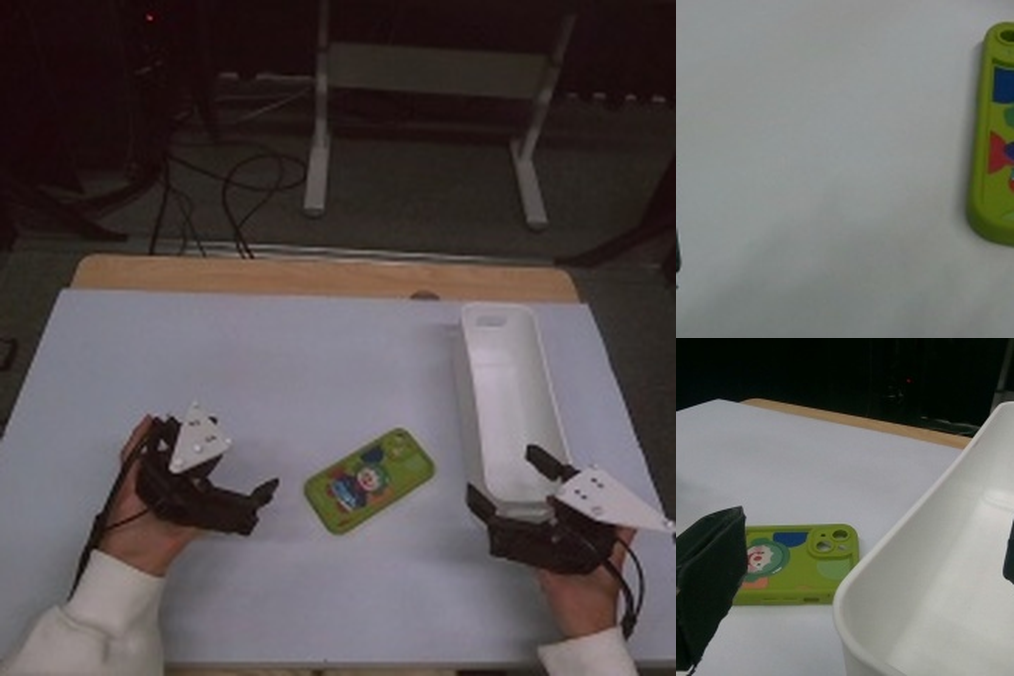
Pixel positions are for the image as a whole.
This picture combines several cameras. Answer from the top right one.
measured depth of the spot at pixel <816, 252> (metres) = 0.20
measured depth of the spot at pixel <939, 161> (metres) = 0.22
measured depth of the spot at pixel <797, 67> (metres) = 0.28
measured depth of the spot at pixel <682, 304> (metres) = 0.19
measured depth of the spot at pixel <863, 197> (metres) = 0.21
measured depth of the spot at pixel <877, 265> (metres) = 0.19
